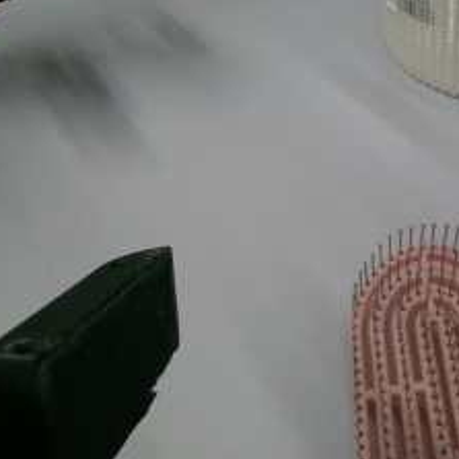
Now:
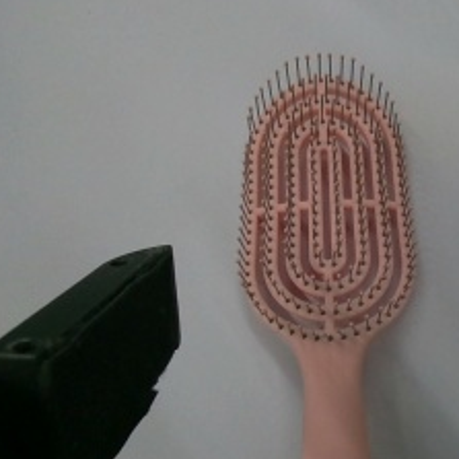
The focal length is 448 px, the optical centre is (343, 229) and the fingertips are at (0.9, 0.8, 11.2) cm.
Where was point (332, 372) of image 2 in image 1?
out of view
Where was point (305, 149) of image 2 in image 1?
[413, 321]
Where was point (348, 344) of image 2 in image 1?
out of view
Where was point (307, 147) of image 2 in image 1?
[415, 319]
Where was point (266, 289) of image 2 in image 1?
out of view
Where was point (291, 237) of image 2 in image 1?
[410, 426]
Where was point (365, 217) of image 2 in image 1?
out of view
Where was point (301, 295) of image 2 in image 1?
out of view
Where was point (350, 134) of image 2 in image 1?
out of view
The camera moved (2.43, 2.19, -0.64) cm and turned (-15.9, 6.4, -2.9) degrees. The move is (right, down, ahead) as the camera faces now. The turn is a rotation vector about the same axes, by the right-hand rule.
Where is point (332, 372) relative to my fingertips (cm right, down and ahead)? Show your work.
Match in image 1: out of view, so can't triangulate
Depth by eye ~ 15.7 cm
Right of the camera = (x - centre x) * depth / focal length = (332 - 343) * 15.7 / 448 = -0.4 cm
Down from the camera = (y - centre y) * depth / focal length = (372 - 229) * 15.7 / 448 = 5.0 cm
Offset = (right, down, depth) - fingertips = (-0.4, 5.0, 15.7) - (0.9, 0.8, 11.2) = (-1.3, 4.2, 4.5) cm
Would the fingertips close on that exact spot? no
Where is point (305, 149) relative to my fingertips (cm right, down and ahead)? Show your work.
Match in image 1: (413, 321)
Lens distortion: small
Corrected for the turn = (413, 321) rotated by (15.9, -6.4, 2.9) degrees = (360, 197)
Disparity in x = 360 - 305 = 55 px
Pixels from centre = 360 - 343 = 17 px
Depth = (focal length * move right - pixels from centre * move ahead) / disparity = (448 * 2.43 - 17 * (-0.64)) / 55 = (1088.64 - (-10.88)) / 55 = 1099.52 / 55 = 20.0 cm
Right of the camera = (x - centre x) * depth / focal length = (305 - 343) * 20.0 / 448 = -1.7 cm
Down from the camera = (y - centre y) * depth / focal length = (149 - 229) * 20.0 / 448 = -3.6 cm
Offset = (right, down, depth) - fingertips = (-1.7, -3.6, 20.0) - (0.9, 0.8, 11.2) = (-2.6, -4.4, 8.8) cm
Would the fingertips close on that exact spot? no
